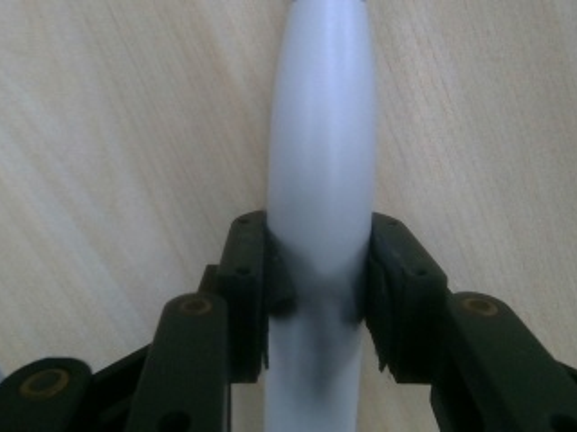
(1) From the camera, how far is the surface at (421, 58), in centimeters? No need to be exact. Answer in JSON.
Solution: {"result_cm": 11}
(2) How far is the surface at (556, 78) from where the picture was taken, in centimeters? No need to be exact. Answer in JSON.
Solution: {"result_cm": 11}
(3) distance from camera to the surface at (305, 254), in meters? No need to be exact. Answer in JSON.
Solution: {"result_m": 0.08}
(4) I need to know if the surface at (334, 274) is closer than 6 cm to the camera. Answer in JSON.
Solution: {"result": false}
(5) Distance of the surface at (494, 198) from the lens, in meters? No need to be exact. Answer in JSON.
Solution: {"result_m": 0.12}
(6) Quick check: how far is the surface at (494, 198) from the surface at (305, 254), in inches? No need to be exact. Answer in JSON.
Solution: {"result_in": 3}
